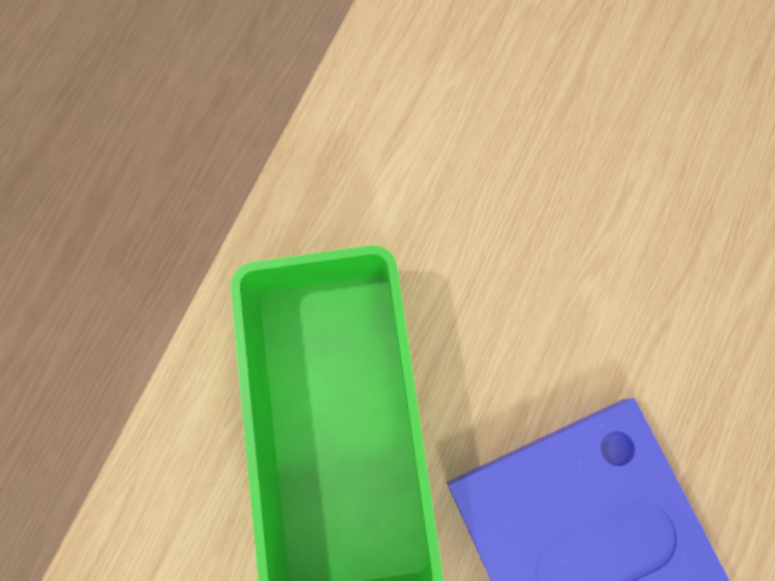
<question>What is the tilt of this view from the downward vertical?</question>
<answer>11°</answer>
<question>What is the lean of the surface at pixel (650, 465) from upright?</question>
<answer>90°</answer>
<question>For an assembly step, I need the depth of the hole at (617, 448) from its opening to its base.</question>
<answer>1.6 cm</answer>
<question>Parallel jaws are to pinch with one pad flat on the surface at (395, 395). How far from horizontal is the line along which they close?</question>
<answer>90°</answer>
